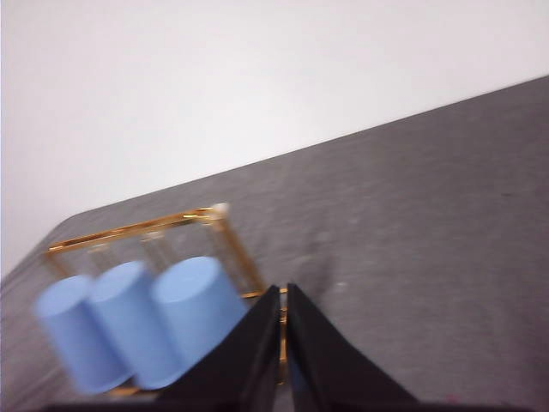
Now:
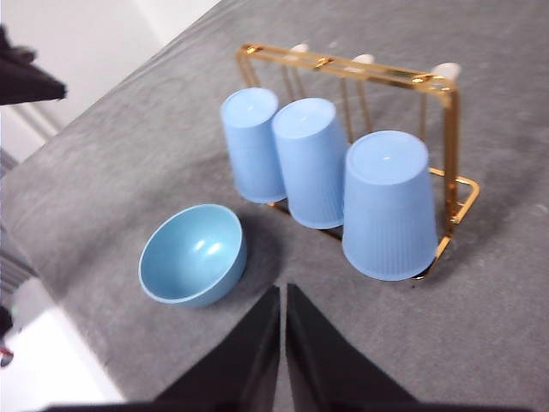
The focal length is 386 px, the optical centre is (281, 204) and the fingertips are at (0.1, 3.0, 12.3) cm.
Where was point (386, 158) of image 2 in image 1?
[189, 278]
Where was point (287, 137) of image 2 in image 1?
[104, 299]
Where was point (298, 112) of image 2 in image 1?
[111, 277]
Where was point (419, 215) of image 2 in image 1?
[232, 315]
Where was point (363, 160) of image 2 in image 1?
[171, 286]
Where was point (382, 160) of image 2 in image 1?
[186, 281]
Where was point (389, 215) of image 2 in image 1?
[210, 322]
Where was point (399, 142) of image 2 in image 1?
[195, 263]
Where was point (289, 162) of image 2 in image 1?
[115, 324]
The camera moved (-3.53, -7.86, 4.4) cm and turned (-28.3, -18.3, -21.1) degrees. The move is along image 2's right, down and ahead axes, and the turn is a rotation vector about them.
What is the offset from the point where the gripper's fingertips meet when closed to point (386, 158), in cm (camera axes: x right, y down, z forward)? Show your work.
In image 1: (189, 278)
Lens distortion: small
Without the rotation = (189, 278) rotated by (28.3, 18.3, 21.1) degrees = (328, 70)
Parallax in y = 70 − 158 = -88 px
Pixels from centre = 70 − 204 = -134 px
Depth = (focal length × move down − pixels from centre × move ahead) ÷ parallax = (386 × (-7.86) − (-134) × 4.4) ÷ (-88) = (-3033.96 − (-589.6)) ÷ (-88) = -2444.36 ÷ (-88) = 27.8 cm
Right of the camera = (x − centre x) × depth ÷ focal length = (386 − 281) × 27.8 ÷ 386 = 7.6 cm
Down from the camera = (y − centre y) × depth ÷ focal length = (158 − 204) × 27.8 ÷ 386 = -3.3 cm
Offset = (right, down, depth) − fingertips = (7.6, -3.3, 27.8) − (0.1, 3.0, 12.3) = (7.5, -6.3, 15.5) cm
If I closed now, would that point be between the fingertips? no
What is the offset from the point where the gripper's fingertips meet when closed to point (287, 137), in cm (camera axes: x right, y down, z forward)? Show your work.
In image 1: (104, 299)
Lens distortion: small
Without the rotation = (104, 299) rotated by (28.3, 18.3, 21.1) degrees = (248, 62)
Parallax in y = 62 − 137 = -75 px
Pixels from centre = 62 − 204 = -142 px
Depth = (focal length × move down − pixels from centre × move ahead) ÷ parallax = (386 × (-7.86) − (-142) × 4.4) ÷ (-75) = (-3033.96 − (-624.8)) ÷ (-75) = -2409.16 ÷ (-75) = 32.1 cm
Right of the camera = (x − centre x) × depth ÷ focal length = (287 − 281) × 32.1 ÷ 386 = 0.5 cm
Down from the camera = (y − centre y) × depth ÷ focal length = (137 − 204) × 32.1 ÷ 386 = -5.6 cm
Offset = (right, down, depth) − fingertips = (0.5, -5.6, 32.1) − (0.1, 3.0, 12.3) = (0.4, -8.6, 19.8) cm
If I closed now, would that point be between the fingertips? no
